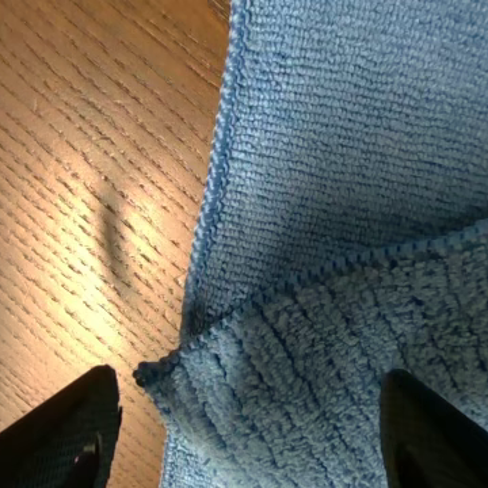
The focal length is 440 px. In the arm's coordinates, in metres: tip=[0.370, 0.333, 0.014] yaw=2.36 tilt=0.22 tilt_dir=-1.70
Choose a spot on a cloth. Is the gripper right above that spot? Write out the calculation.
Cloth: at (438, 229)
Spot straight below the gripper: (250, 382)
Error right in the picture ≈ 0.040 m
Error up in the picture ≈ 0.037 m
Picture right, in the arm's axes = (cos(yaw), sin(yaw)) = (cos(2.36), sin(2.36)) = (-0.710, 0.704)
Picture up, in the arm's axes = (-sin(yaw), cos(yaw)) = (-0.704, -0.710)
Move = error right × picture right + error up × picture up = 0.040 × (-0.710, 0.704) + 0.037 × (-0.704, -0.710) = (-0.054, 0.002) m
Goal = tip + move = (0.370, 0.333) + (-0.054, 0.002) = (0.316, 0.335) m
Length of the move = √((-0.054)² + 0.002²) = 0.054 m
Lined up (within 0.02 m)? 0.054 ≥ 0.02, so no
